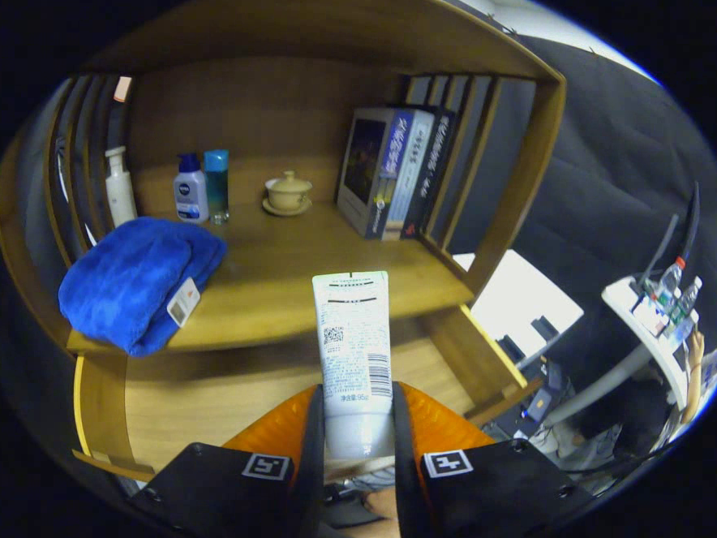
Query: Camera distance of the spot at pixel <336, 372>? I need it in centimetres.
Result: About 12.1 cm.
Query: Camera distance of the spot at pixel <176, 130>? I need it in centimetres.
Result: About 35.0 cm.
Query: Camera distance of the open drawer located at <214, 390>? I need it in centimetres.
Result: About 30.6 cm.
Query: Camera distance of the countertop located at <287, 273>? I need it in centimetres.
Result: About 34.8 cm.
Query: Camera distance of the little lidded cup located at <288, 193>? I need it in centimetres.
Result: About 44.9 cm.
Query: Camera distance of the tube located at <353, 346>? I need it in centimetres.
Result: About 12.6 cm.
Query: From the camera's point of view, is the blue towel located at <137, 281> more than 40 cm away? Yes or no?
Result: No
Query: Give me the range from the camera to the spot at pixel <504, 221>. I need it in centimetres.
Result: The camera is 30.7 cm from the spot at pixel <504, 221>.
